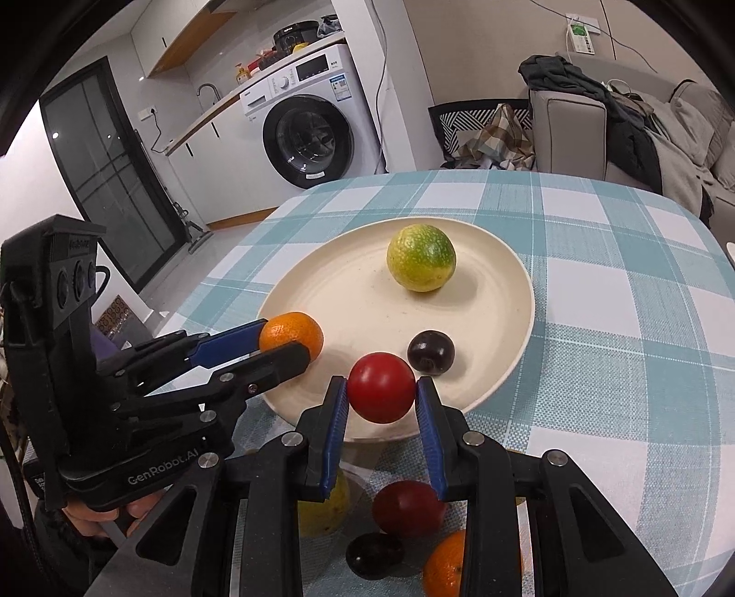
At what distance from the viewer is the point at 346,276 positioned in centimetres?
24.5

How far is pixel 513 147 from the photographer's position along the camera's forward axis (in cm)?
112.7

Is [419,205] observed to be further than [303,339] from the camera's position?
Yes

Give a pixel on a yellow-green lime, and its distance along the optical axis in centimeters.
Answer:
(421, 257), 17.4 centimeters

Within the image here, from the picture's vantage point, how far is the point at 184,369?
0.141 meters

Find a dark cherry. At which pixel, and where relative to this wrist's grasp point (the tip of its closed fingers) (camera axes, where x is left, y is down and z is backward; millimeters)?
(431, 352), offset (-26, -18, -18)

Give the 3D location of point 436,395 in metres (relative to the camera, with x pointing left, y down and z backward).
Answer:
(-0.020, 0.029, -0.100)

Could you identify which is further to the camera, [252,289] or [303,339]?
[252,289]

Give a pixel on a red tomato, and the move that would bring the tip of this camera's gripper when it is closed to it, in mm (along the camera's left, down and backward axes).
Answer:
[381,387], offset (1, -10, 25)

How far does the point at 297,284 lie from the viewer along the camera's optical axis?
239 millimetres

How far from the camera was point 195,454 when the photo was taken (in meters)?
0.078

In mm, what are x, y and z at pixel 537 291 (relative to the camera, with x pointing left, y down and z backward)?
(-114, -19, -182)

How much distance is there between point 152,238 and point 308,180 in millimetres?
1586

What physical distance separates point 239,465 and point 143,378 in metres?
0.106

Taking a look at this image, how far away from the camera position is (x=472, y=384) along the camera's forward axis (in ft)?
0.468

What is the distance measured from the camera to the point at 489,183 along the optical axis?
0.317 metres

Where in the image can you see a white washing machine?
(308, 124)

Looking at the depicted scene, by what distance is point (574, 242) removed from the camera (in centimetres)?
20.5

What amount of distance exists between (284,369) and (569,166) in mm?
899

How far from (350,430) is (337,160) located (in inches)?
47.44

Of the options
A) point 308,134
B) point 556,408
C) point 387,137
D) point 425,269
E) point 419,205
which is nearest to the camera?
point 556,408
